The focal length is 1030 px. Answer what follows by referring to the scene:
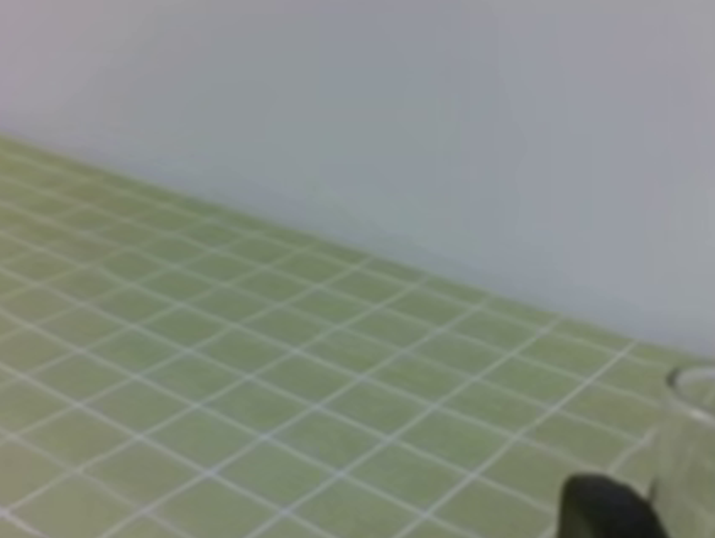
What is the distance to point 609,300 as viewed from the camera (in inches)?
25.15

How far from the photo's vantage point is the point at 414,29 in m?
0.66

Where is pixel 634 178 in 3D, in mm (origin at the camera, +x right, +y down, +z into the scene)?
(159, -51, 608)

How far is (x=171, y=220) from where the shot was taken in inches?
30.61

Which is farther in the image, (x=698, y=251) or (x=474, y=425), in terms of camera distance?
(x=698, y=251)

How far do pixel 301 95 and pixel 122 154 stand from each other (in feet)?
0.70

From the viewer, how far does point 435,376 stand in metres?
0.57

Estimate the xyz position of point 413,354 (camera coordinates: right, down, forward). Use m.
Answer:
(0.032, 0.049, 0.592)

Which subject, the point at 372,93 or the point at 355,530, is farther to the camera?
the point at 372,93

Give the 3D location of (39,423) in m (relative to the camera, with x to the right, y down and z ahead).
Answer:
(-0.158, 0.077, 0.501)

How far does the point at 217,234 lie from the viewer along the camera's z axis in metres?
0.76

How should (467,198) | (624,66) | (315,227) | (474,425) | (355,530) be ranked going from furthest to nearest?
(315,227) → (467,198) → (624,66) → (474,425) → (355,530)

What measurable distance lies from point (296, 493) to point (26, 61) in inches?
23.59

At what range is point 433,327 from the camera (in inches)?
24.71

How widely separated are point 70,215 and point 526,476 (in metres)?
0.44

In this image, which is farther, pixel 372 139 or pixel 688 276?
pixel 372 139

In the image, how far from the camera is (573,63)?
0.61 meters

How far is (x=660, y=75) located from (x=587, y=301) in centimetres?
14.4

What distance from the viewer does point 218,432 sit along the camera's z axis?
50.3 cm

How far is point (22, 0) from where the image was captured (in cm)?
88.7

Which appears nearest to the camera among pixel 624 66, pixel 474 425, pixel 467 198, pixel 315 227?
pixel 474 425

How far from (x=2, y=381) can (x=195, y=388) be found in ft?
0.34

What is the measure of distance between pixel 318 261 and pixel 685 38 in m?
0.27
